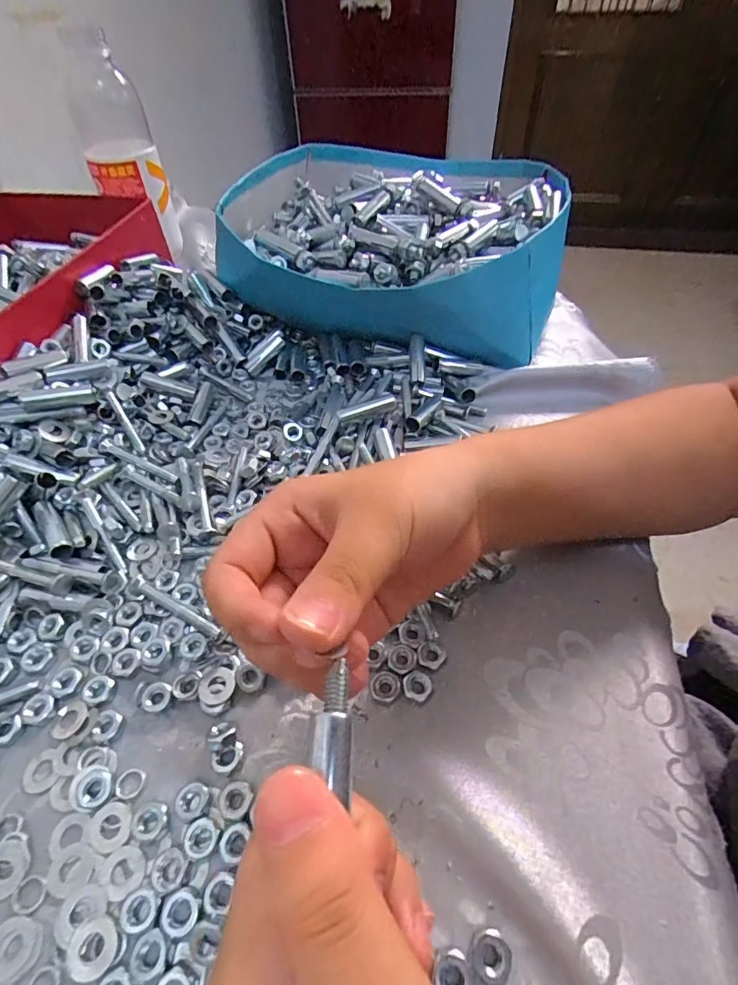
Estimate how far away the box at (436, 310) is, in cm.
42.4
